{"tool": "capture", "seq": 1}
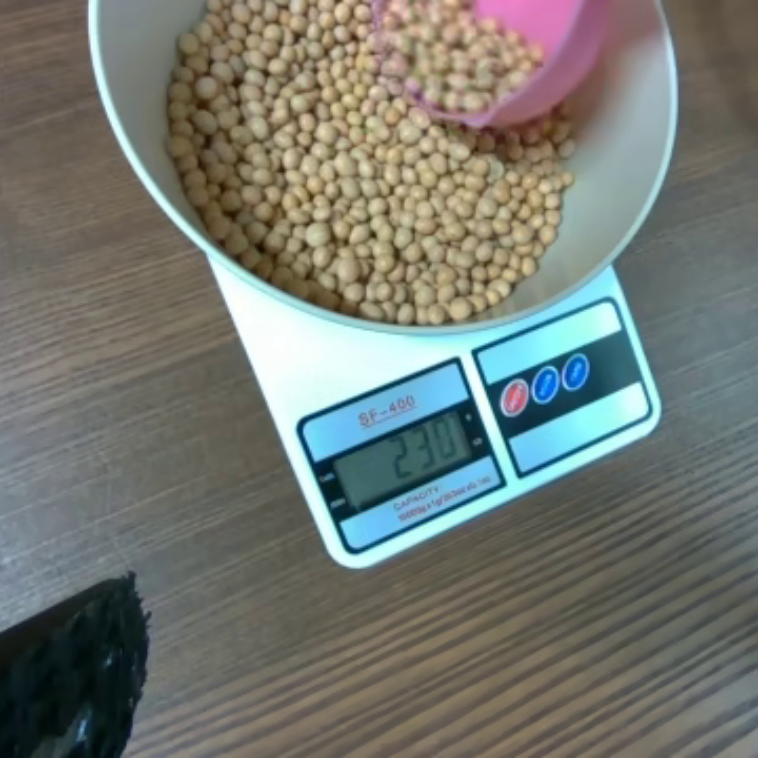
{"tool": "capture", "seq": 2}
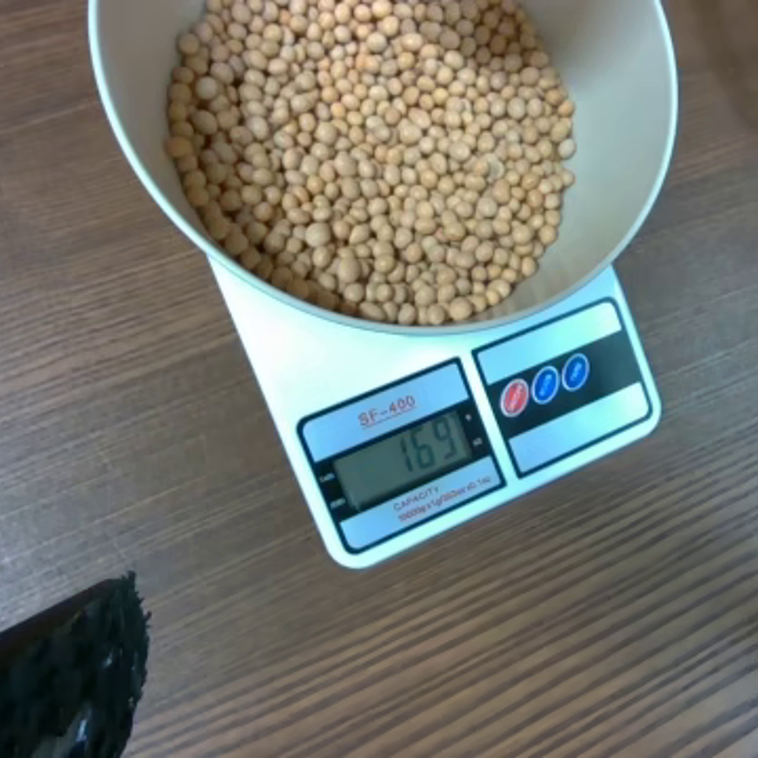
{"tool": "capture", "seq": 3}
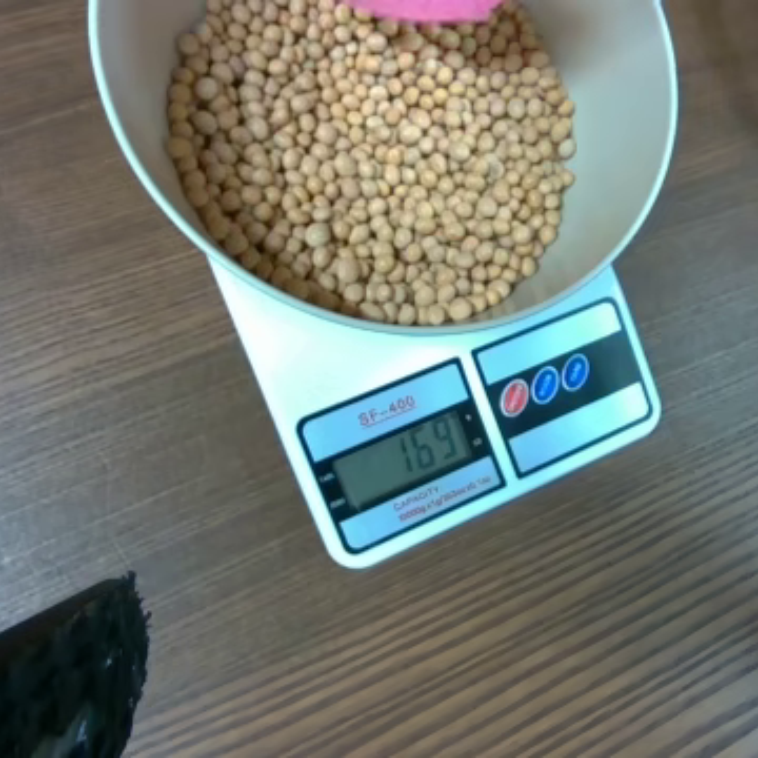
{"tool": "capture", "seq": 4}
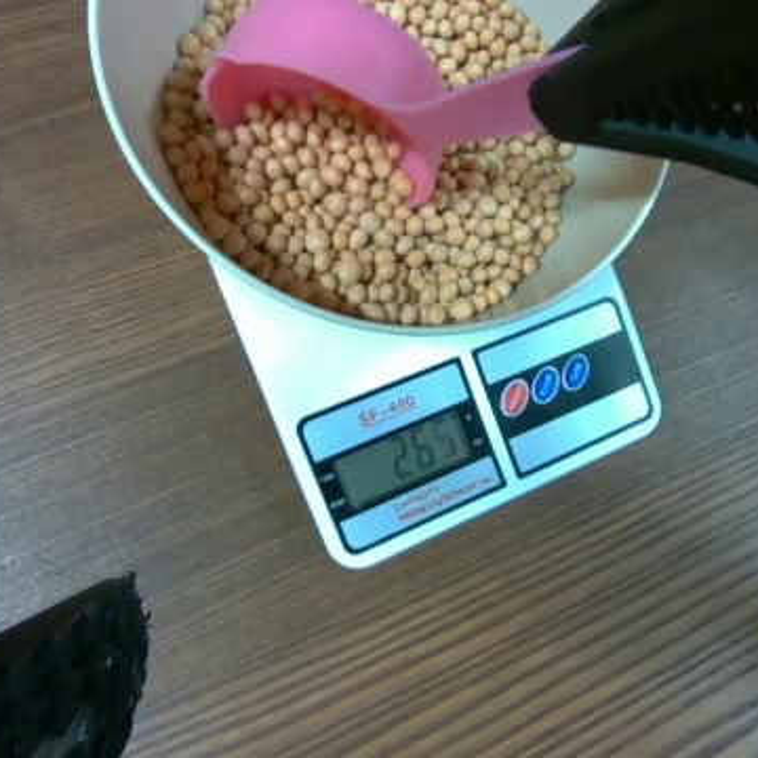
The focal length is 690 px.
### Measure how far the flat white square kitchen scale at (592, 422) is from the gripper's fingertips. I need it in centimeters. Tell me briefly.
My estimate: 19.8 cm.

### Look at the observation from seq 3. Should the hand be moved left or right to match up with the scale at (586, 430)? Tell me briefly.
From what I can see, right.

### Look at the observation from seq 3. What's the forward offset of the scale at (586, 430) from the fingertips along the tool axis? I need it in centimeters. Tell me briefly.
17.7 cm.

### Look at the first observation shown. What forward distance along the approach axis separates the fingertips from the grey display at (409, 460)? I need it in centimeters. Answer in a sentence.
I'd say 15.2 cm.

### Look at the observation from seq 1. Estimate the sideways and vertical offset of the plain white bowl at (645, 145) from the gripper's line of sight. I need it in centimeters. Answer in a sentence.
I'd say 5.4 cm to the right and 4.3 cm up.

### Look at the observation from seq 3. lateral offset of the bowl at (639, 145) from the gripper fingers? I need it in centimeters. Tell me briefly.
5.3 cm to the right or so.

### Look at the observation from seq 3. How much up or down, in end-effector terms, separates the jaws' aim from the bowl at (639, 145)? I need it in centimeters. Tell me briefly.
Roughly 4.3 cm up.

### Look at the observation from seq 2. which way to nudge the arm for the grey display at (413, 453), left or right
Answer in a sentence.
That's left.

